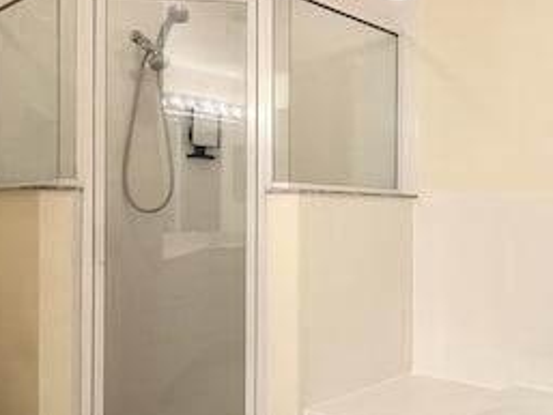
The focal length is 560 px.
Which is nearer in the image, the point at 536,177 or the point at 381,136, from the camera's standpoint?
the point at 536,177

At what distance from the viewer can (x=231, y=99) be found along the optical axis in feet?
6.68

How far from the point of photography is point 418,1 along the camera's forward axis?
2144mm

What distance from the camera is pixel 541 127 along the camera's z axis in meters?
1.75

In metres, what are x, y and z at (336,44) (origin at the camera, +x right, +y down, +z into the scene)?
(0.24, -0.62, 2.15)

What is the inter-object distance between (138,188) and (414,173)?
98cm

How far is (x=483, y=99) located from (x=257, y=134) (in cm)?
81

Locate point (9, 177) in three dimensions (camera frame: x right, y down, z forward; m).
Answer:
(-0.89, -0.10, 2.33)

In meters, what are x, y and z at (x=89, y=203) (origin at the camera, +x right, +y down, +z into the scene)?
(-0.55, -0.01, 1.99)

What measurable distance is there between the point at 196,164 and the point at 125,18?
52 cm

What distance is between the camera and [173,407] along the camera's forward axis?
2.06 meters

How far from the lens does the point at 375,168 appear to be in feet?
7.19

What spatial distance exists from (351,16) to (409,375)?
4.59 feet

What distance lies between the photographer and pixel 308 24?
6.81 feet

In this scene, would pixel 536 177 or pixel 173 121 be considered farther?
pixel 173 121

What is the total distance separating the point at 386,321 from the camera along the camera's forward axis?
2.04 metres

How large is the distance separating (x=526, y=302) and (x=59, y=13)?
72.1 inches

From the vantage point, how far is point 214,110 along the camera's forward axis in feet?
6.82

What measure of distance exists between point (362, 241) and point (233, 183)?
0.48 m

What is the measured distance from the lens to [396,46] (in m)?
2.21
